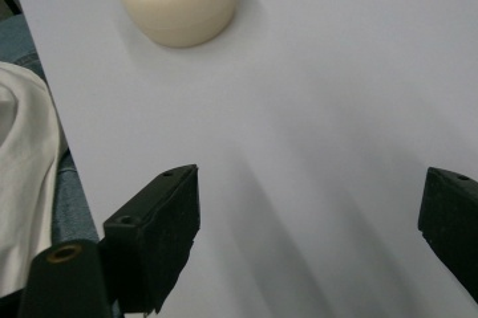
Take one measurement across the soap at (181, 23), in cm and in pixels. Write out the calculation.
Real size ~ 5.0 cm
Edges: (136, 23), (227, 23)
Apparent size = 227 - 136 = 91 px
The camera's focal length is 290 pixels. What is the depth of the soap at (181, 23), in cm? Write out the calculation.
Distance = focal length * real size / apparent size = 290 * 5.0 / 91 = 15.9 cm
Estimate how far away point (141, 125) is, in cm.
15.6
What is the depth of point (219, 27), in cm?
16.9
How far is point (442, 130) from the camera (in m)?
0.14
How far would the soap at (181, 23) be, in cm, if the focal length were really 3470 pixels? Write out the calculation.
Distance = focal length * real size / apparent size = 3470 * 5.0 / 91 = 190.7 cm
